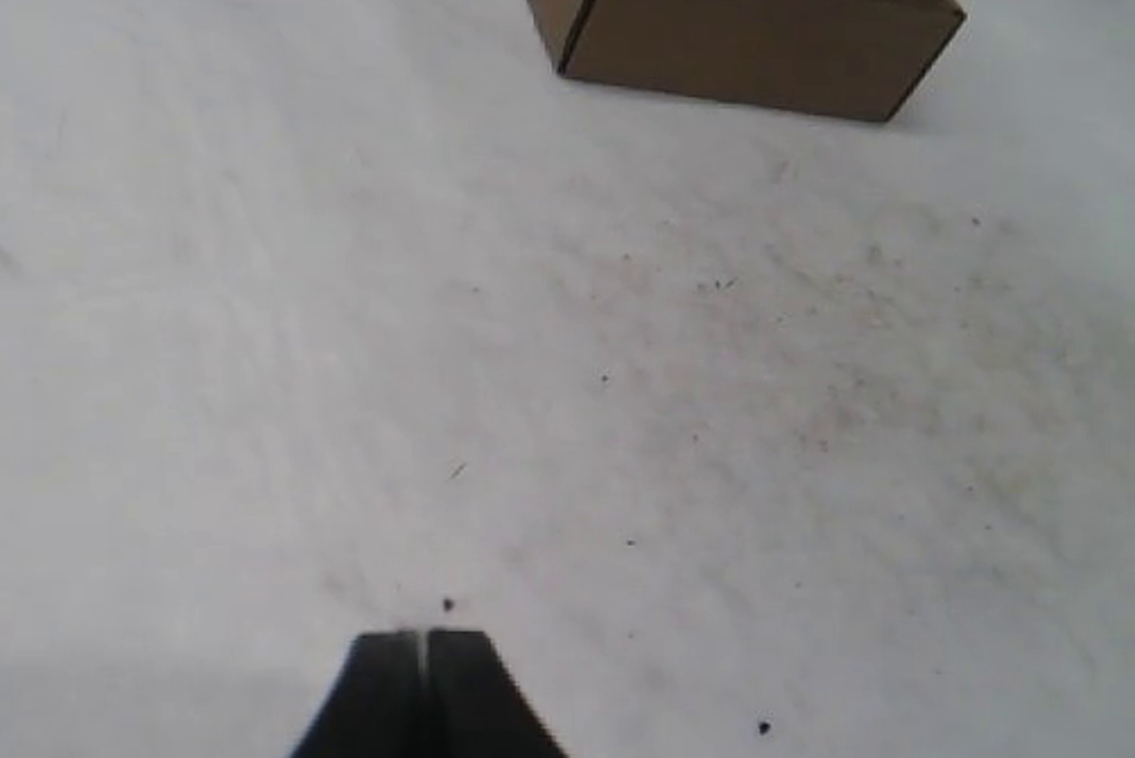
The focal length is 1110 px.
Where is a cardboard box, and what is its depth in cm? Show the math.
Pixel: (629, 16)
Edges: (534, 18), (962, 18)
Size in the image = 962 - 534 = 428 px
Real size ~ 15.9 cm
Depth = focal length * real size / size in the image = 1110 * 15.9 / 428 = 41.2 cm
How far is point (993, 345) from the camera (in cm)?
37.5
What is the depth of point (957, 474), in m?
0.33
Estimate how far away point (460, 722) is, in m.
0.10
